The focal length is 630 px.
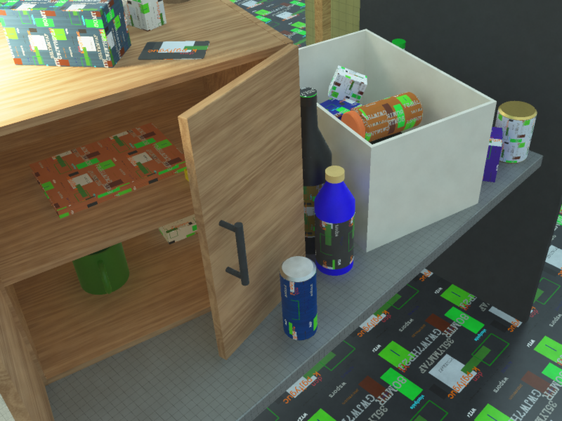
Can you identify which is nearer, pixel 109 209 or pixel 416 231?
pixel 109 209

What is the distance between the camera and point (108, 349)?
0.961 m

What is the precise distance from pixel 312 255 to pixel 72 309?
1.362 ft

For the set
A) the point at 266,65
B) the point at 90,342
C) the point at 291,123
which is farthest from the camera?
the point at 90,342

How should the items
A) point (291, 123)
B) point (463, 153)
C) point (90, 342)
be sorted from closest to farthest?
point (291, 123)
point (90, 342)
point (463, 153)

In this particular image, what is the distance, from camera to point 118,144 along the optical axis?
1008 millimetres

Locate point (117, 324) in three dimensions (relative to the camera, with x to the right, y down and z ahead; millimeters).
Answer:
(-258, 180, 999)

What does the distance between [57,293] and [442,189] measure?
0.690 meters

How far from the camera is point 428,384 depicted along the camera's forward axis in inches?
65.38

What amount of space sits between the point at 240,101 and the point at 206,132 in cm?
6.6

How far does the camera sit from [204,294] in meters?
1.041

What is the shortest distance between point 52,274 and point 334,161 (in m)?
0.528

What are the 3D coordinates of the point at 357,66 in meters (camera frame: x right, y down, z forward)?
(0.166, -0.314, 1.372)

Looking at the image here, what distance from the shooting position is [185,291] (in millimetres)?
1048

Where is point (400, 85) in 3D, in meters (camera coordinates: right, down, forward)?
(0.243, -0.256, 1.289)

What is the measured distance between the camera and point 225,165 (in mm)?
775

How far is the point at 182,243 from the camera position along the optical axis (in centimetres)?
114.3

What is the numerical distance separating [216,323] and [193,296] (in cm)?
15.0

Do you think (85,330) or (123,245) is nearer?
(85,330)

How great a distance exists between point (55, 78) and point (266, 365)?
49.5cm

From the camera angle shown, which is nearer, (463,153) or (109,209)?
(109,209)

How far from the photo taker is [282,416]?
1608 millimetres

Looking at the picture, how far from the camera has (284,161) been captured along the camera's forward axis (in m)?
0.890
